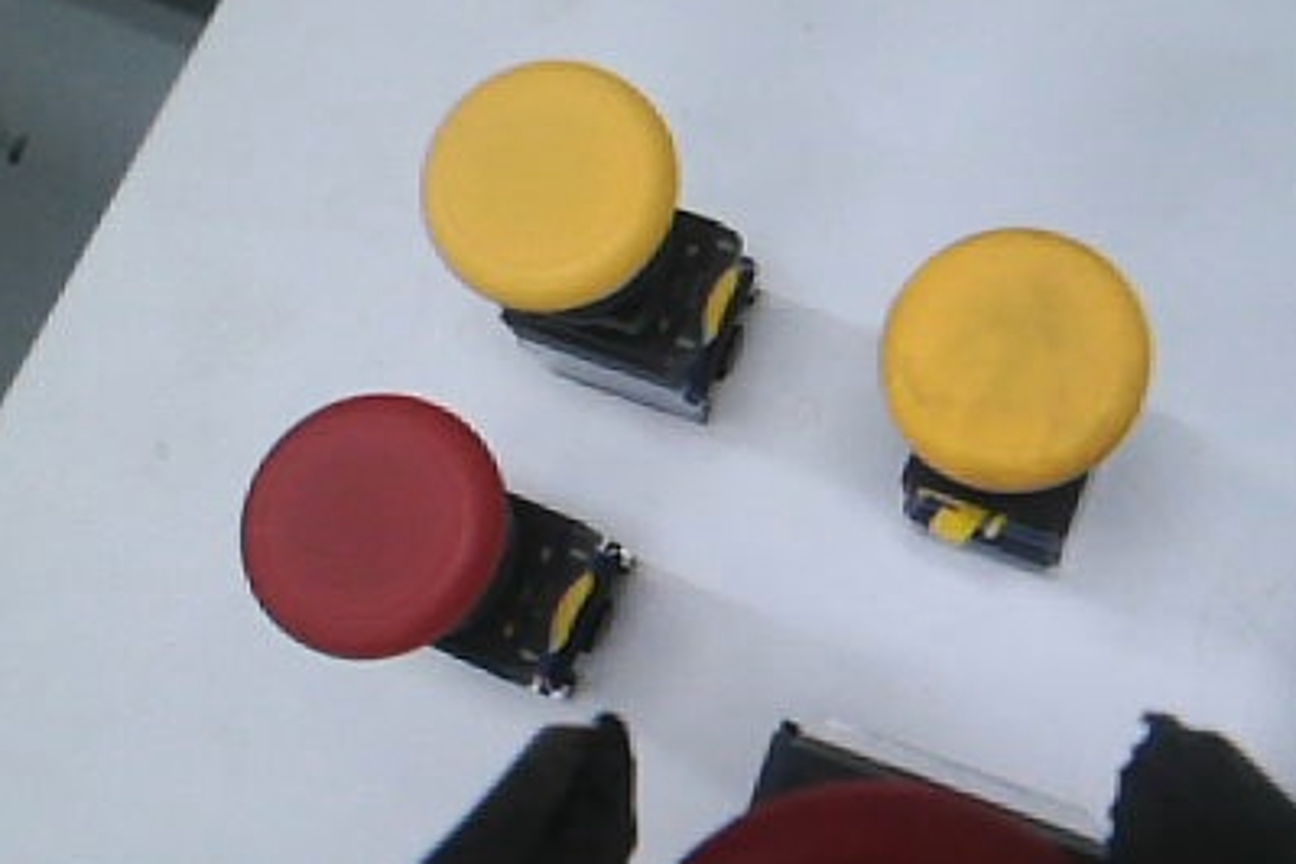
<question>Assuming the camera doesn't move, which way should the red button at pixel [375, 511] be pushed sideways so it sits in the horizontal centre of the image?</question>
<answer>right</answer>
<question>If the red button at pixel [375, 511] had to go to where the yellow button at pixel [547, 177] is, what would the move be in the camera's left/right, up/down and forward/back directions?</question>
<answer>right 2.3 centimetres, up 4.9 centimetres, forward 0.8 centimetres</answer>
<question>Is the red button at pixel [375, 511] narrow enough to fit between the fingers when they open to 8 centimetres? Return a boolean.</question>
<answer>true</answer>
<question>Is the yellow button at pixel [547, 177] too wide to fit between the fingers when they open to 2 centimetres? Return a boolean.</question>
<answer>true</answer>
